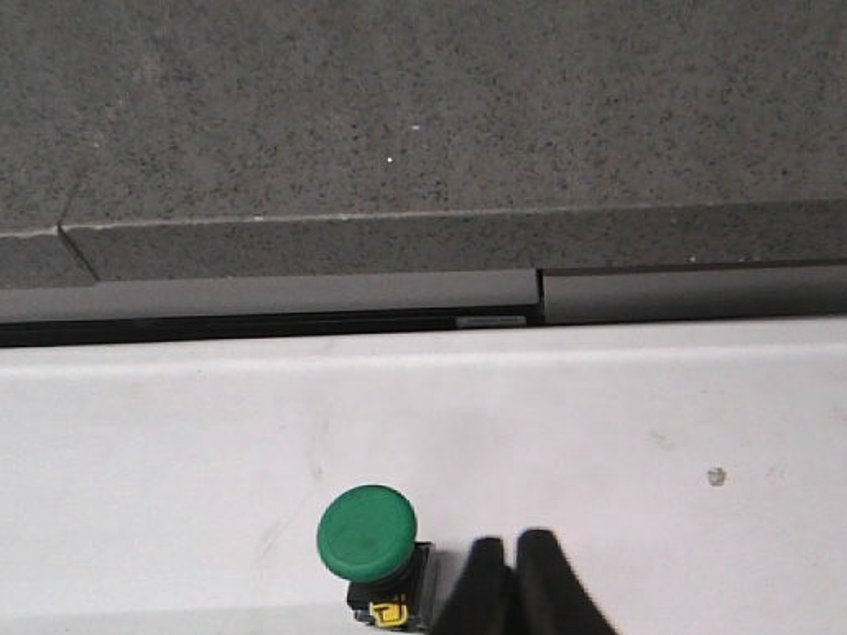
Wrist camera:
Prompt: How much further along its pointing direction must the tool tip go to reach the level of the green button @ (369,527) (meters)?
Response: 0.167

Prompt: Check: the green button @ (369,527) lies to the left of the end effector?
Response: yes

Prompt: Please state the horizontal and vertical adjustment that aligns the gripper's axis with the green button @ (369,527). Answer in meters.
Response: 0.056 to the left and 0.089 down

